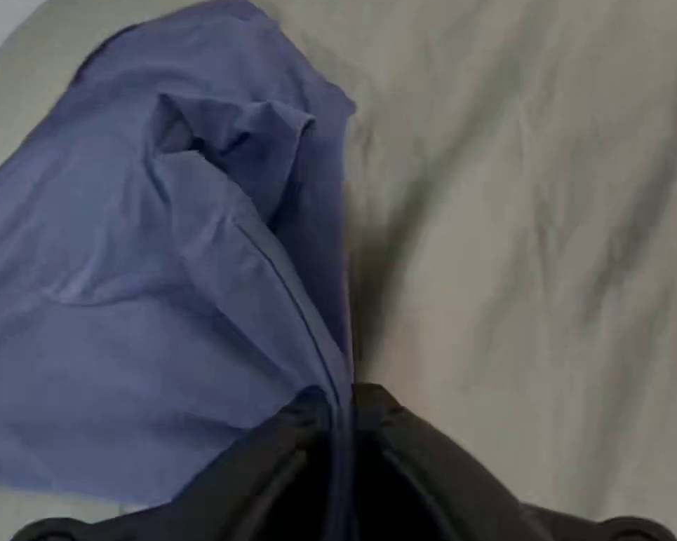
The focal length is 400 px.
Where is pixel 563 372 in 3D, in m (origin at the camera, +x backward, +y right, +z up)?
(-0.143, 0.091, -0.044)

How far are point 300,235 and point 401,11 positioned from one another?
0.581 ft

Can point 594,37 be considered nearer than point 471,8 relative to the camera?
Yes

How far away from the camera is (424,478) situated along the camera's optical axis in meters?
0.068

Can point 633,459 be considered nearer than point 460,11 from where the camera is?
Yes

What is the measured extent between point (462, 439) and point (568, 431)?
0.044m

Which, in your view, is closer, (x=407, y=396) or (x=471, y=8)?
(x=407, y=396)

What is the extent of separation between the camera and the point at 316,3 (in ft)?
0.855

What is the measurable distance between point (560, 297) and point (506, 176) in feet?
0.205

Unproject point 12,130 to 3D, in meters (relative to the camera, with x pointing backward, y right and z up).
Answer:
(-0.392, -0.439, 0.174)

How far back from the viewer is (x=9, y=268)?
273 millimetres

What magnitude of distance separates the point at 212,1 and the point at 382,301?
0.326 meters

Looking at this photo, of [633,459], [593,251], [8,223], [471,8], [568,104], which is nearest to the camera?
[633,459]

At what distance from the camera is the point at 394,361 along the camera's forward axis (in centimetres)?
16.7

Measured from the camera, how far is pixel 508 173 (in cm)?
17.5

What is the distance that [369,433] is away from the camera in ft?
0.277

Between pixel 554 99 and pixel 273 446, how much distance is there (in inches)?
8.14

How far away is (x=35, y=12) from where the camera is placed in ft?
2.132

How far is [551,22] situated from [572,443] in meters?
0.236

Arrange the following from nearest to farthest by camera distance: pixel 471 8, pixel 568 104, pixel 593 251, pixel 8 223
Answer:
pixel 593 251, pixel 568 104, pixel 471 8, pixel 8 223

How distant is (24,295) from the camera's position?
0.844ft

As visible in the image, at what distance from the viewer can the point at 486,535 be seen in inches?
2.04

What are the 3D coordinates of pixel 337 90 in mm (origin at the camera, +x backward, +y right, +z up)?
(-220, 0, 107)
